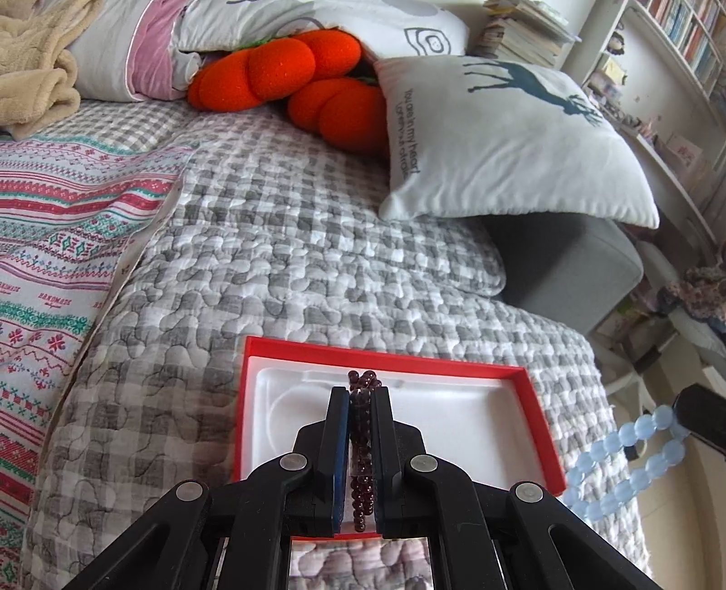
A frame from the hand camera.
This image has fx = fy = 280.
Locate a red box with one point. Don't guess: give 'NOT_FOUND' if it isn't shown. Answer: (386, 356)
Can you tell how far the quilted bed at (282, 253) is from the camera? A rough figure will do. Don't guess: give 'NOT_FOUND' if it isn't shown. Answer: 29cm.
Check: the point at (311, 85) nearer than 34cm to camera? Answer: No.
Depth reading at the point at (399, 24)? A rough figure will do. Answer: 54cm.
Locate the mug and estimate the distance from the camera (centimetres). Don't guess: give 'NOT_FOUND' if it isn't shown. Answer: NOT_FOUND
